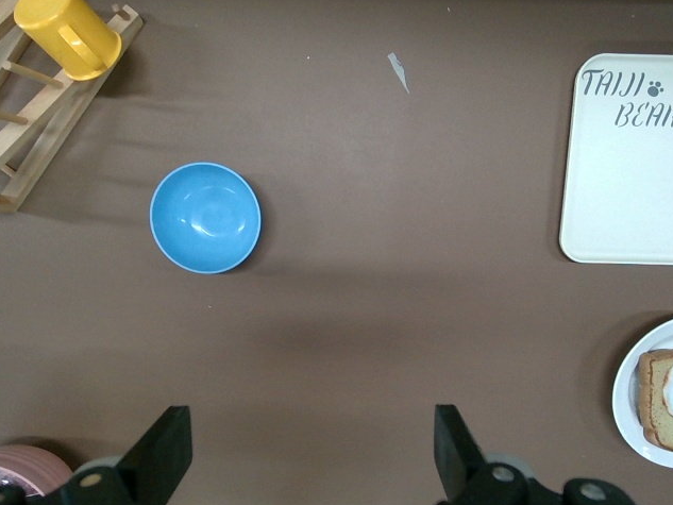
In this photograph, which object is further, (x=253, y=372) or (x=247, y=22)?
(x=253, y=372)

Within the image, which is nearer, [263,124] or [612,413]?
[263,124]

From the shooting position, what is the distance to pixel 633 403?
559 mm

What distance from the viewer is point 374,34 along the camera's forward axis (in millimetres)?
518

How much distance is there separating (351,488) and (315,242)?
366 millimetres

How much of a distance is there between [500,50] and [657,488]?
0.66 m

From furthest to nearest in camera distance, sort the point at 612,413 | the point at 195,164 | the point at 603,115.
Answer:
the point at 612,413, the point at 603,115, the point at 195,164

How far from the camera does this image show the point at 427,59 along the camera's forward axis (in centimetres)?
52.1

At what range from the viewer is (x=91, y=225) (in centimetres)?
55.3

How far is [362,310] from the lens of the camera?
56.3 cm

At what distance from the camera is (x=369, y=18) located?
0.52 m

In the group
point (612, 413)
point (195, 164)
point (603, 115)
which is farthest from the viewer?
point (612, 413)

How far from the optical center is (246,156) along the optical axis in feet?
1.77

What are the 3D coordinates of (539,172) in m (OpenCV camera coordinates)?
(0.267, -0.105, 0.537)

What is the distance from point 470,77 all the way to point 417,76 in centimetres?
6.8

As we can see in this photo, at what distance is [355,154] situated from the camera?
1.761 feet

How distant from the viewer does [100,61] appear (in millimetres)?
446

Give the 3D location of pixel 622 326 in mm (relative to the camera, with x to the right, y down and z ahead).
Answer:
(398, 103, 562)

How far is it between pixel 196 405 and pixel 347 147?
0.42 metres

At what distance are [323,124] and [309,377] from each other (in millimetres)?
344

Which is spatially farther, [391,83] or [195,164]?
[391,83]

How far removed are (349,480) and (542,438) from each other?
287 millimetres

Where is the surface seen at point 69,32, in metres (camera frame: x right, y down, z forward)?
(-0.269, -0.222, 0.417)
